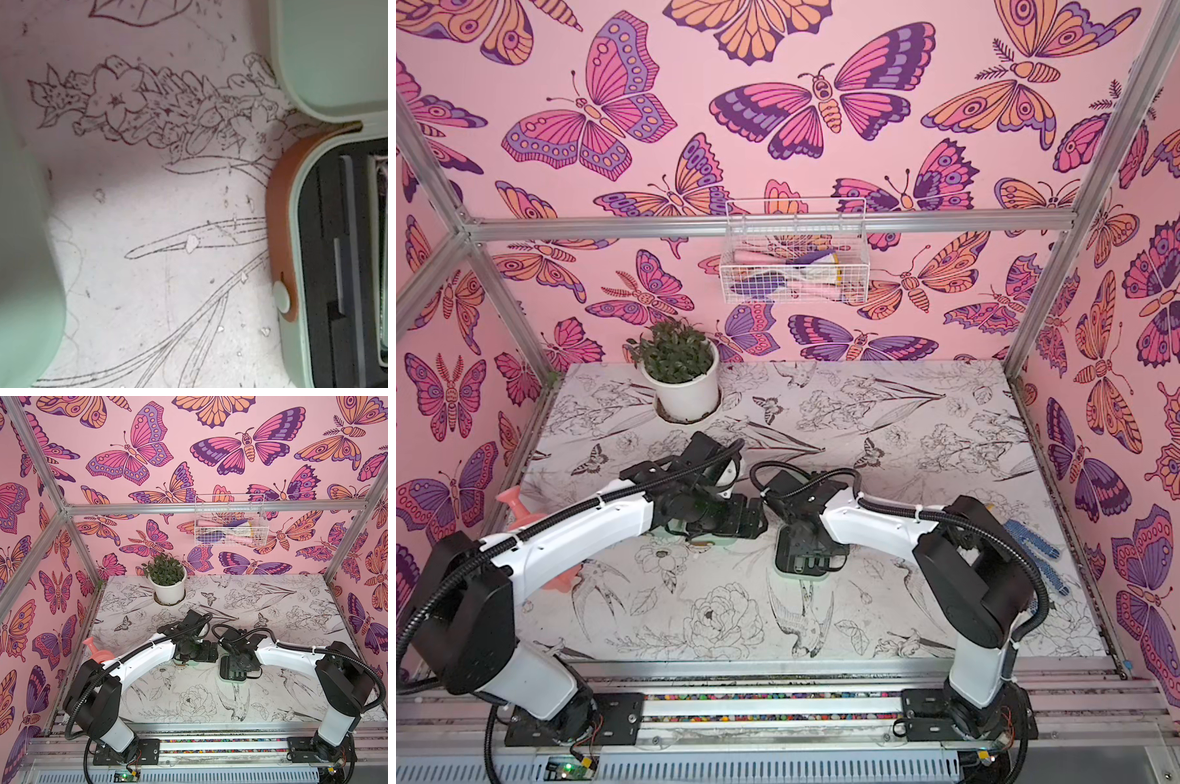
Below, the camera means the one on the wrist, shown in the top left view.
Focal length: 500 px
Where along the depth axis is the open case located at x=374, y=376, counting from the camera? 19.7 centimetres
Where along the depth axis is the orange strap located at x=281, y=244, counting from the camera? 18.4 centimetres
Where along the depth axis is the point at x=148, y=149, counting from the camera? 17.8 centimetres
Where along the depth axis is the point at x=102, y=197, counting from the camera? 17.6 centimetres
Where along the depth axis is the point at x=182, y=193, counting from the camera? 18.3 centimetres
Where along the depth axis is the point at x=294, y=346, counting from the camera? 18.8 centimetres
